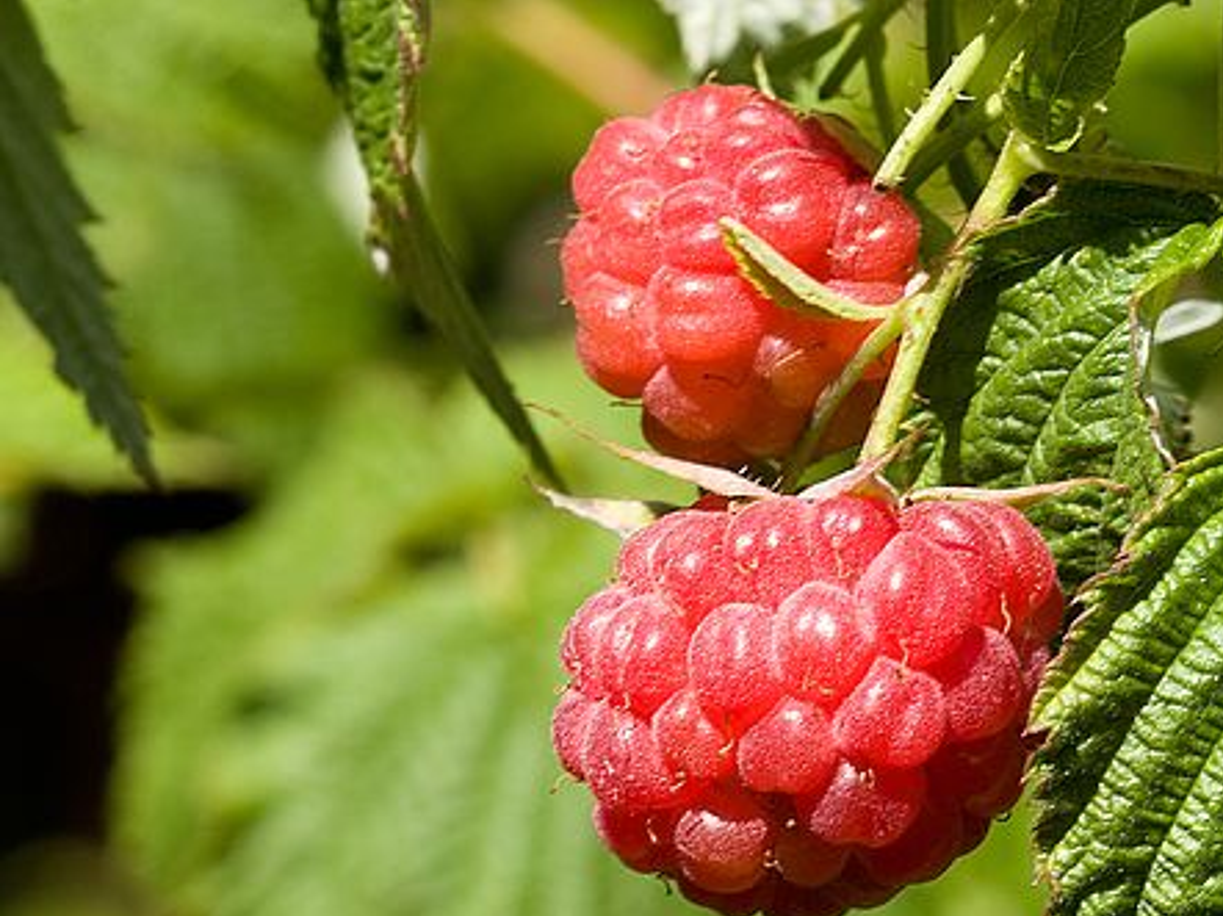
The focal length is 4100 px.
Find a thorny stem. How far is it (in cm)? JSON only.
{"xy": [942, 297], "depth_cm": 15.8}
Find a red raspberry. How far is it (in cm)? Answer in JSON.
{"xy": [809, 695], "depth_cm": 15.4}
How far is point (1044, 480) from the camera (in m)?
0.160
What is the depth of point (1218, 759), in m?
0.155
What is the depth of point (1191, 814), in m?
0.155
